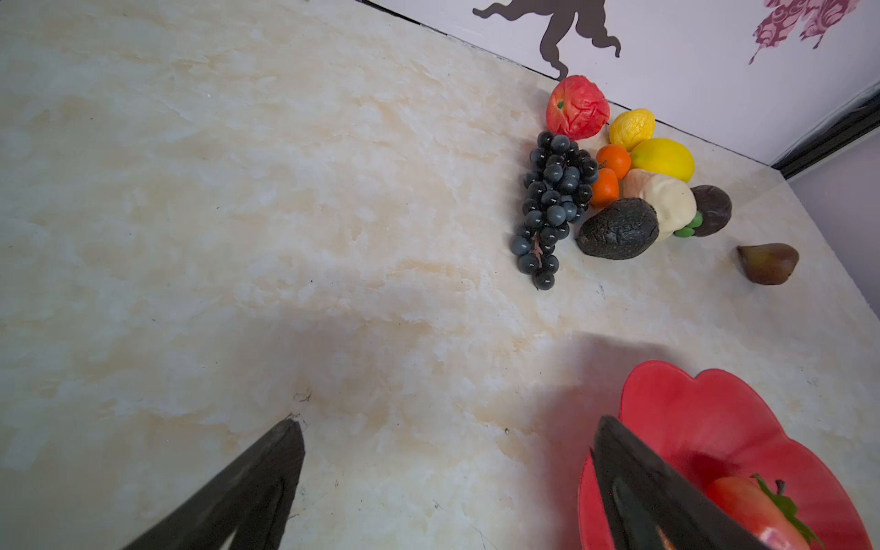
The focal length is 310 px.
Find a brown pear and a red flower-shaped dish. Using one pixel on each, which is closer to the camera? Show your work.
Brown pear: pixel (768, 260), depth ≈ 39.0 cm
Red flower-shaped dish: pixel (704, 420), depth ≈ 25.1 cm
Comparison: 25.1 < 39.0
Closer: red flower-shaped dish
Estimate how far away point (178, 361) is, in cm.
18.1
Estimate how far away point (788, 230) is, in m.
0.519
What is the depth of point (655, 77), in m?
0.532
